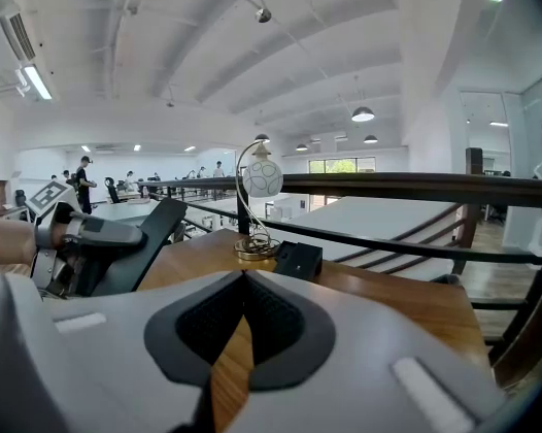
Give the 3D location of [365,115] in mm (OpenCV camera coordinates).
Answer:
(2395, -2339, 3140)

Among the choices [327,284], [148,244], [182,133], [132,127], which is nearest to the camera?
[148,244]

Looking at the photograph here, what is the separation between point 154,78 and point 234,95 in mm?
2636

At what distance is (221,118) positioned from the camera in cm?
516.3

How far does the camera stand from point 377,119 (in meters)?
5.21

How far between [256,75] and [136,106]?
3.96 meters

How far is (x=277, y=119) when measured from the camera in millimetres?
5676

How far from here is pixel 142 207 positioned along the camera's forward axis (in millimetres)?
1554

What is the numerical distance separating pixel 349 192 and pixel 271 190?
0.32 m

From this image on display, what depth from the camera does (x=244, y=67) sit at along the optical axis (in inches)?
117.34

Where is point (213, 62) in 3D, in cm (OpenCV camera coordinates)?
(-130.6, -384.0, 262.9)

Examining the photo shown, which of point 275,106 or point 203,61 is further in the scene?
point 275,106

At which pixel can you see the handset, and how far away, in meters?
[150, 230], 0.174 meters

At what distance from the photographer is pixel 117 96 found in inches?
98.31

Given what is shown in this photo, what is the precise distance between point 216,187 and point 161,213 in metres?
0.94

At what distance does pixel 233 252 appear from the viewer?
672 mm

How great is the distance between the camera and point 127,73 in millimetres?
1884

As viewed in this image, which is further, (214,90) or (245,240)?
(214,90)
